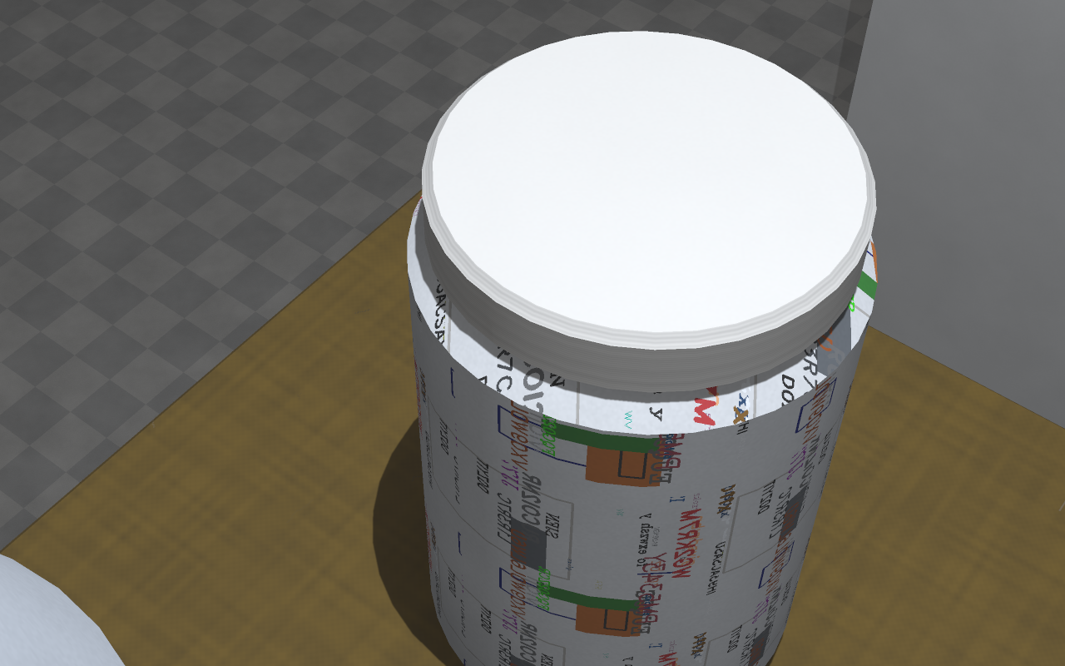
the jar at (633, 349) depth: 24.5 centimetres.
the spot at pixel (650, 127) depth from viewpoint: 27.6 centimetres.
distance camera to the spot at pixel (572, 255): 25.5 centimetres.
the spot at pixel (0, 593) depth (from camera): 13.8 centimetres.
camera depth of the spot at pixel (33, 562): 37.5 centimetres.
